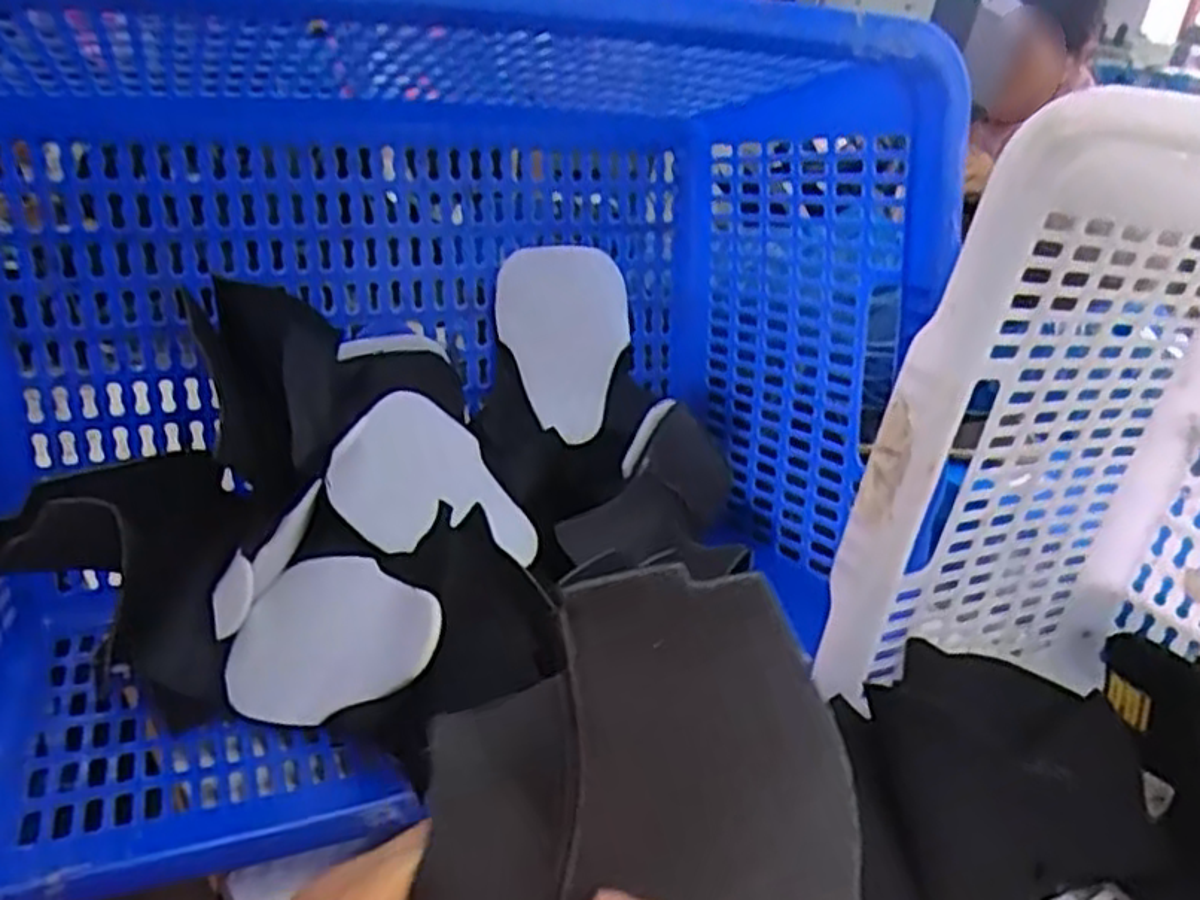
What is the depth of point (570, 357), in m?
0.686
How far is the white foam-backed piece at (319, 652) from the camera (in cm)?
55.4
